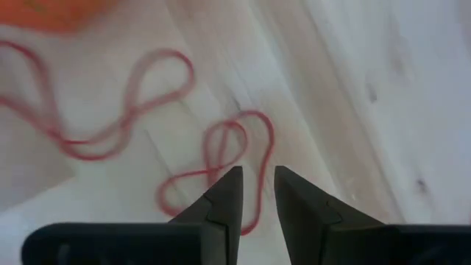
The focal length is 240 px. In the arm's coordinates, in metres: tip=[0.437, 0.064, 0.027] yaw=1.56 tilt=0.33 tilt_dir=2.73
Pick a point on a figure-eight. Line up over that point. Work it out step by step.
Figure-eight: at (220, 165)
Spot straight below the gripper: (246, 160)
Error right in the image ≈ -0.016 m
Error up in the image ≈ -0.003 m
Image right, in the arm's axes = (cos(yaw), sin(yaw)) = (cos(1.56), sin(1.56)) = (0.011, 1.000)
Image up, in the arm's axes = (-sin(yaw), cos(yaw)) = (-1.000, 0.011)
Move = error right * image right + error up * image up = -0.016 * (0.011, 1.000) + (-0.003) * (-1.000, 0.011) = (0.003, -0.016) m
New position = tip + move = (0.437, 0.064) + (0.003, -0.016) = (0.440, 0.048) m
Distance to move = sqrt(0.003^2 + (-0.016)^2) = 0.016 m
Lined up before moving (within 0.02 m)? 0.016 < 0.02, so yes
